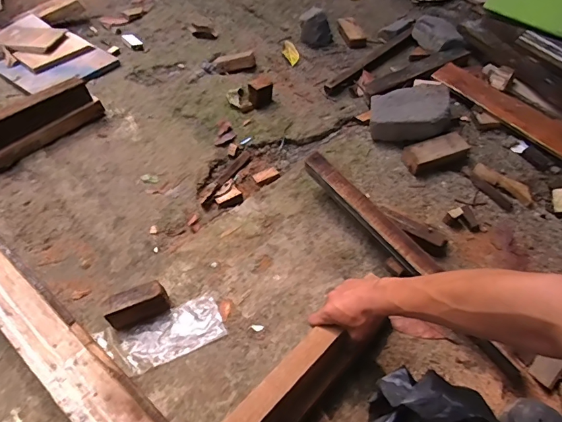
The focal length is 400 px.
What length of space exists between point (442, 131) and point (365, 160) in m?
0.201

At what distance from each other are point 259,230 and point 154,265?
0.221 metres

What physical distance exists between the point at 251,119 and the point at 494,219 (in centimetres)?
66.9

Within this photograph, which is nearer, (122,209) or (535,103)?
(122,209)

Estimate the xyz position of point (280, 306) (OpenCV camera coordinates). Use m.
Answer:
(0.002, 0.181, 0.765)

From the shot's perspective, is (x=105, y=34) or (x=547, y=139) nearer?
(x=547, y=139)

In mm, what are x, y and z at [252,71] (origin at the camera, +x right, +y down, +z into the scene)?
(-78, -417, 1235)

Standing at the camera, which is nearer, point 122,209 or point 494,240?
point 494,240

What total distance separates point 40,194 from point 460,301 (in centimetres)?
93.1

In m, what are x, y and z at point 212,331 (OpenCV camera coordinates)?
(-0.118, 0.216, 0.740)

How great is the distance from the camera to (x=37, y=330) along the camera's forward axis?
615mm

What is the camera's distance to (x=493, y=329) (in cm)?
37.0

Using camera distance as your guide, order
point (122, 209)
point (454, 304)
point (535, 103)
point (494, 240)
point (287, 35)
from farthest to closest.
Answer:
point (287, 35) > point (535, 103) > point (122, 209) > point (494, 240) > point (454, 304)

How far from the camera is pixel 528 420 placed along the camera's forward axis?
563 millimetres

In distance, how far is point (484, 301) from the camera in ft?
1.201

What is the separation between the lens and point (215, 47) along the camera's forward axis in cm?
130.6

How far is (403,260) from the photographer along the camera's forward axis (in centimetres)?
71.9

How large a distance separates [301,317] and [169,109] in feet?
2.327

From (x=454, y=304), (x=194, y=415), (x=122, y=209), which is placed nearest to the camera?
(x=454, y=304)

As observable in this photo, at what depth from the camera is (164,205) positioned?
3.060 ft

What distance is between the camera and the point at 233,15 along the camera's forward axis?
1.410 metres

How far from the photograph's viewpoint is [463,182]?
0.922 meters

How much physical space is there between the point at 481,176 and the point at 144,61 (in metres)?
1.027
